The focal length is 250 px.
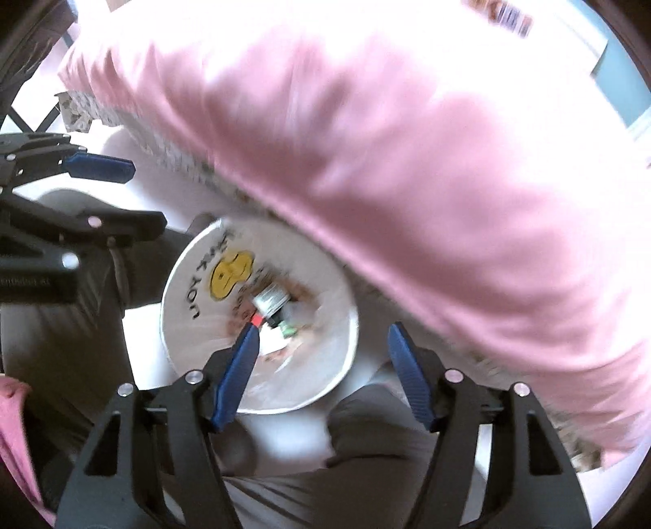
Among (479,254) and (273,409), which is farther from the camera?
(273,409)

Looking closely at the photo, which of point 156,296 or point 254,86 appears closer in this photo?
point 254,86

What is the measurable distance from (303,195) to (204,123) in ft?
0.33

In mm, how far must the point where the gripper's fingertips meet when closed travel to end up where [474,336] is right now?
114

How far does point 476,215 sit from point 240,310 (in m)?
0.47

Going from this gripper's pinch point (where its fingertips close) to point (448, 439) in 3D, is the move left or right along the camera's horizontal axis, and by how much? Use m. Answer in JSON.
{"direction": "right", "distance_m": 0.032}

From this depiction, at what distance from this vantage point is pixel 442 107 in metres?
0.09

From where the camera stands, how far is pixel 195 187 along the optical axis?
24.32 inches

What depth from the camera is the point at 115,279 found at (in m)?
0.22

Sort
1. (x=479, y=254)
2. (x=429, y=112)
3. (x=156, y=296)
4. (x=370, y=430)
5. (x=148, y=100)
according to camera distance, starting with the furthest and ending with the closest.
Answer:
(x=156, y=296) > (x=370, y=430) > (x=148, y=100) > (x=479, y=254) > (x=429, y=112)

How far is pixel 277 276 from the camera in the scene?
0.48 m

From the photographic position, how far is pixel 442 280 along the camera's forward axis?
0.14 meters

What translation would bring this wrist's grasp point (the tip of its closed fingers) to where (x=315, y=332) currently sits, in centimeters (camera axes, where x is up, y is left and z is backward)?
(-10.2, 1.6, -38.6)

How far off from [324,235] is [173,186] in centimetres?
64.8

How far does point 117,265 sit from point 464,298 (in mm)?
346

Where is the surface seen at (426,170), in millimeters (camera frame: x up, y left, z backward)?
(47, -50, -108)

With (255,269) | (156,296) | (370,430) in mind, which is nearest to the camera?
(370,430)

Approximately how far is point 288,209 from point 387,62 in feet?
0.43

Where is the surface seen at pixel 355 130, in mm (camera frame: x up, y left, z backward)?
(70, -17, -114)

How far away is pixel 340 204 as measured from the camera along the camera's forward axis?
0.508 ft

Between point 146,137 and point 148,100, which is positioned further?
point 146,137

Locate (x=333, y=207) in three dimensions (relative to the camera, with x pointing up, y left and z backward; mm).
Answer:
(39, -7, -163)

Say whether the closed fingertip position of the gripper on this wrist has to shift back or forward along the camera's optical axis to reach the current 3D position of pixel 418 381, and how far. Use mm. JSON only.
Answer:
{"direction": "back", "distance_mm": 51}

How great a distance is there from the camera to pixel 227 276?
0.42m

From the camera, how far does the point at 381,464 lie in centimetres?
17.2

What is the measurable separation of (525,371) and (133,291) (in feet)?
1.44

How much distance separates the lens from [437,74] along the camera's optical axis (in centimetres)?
8.0
